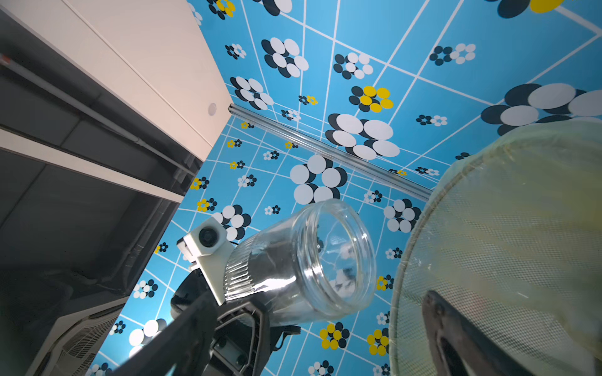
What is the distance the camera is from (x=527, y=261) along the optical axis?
0.28 metres

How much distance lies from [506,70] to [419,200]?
558mm

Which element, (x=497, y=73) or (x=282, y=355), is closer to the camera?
(x=497, y=73)

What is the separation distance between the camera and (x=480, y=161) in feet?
0.76

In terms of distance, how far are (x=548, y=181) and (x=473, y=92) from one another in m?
0.29

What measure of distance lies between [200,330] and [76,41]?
1736mm

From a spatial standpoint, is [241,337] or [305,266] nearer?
[305,266]

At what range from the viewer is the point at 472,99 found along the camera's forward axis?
1.423 ft

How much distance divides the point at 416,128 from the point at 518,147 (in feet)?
1.38

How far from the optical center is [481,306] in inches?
11.46

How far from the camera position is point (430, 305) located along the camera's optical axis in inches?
3.32

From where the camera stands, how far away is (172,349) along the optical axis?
7.6 cm

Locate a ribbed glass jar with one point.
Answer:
(303, 260)

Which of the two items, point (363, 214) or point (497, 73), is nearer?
point (497, 73)

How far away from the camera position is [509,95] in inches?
15.51

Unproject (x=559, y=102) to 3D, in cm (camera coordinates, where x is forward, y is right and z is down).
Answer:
(36.6, 43.2, -13.3)

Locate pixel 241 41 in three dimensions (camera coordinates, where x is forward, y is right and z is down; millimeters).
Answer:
(583, -197, -369)

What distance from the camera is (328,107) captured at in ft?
2.17
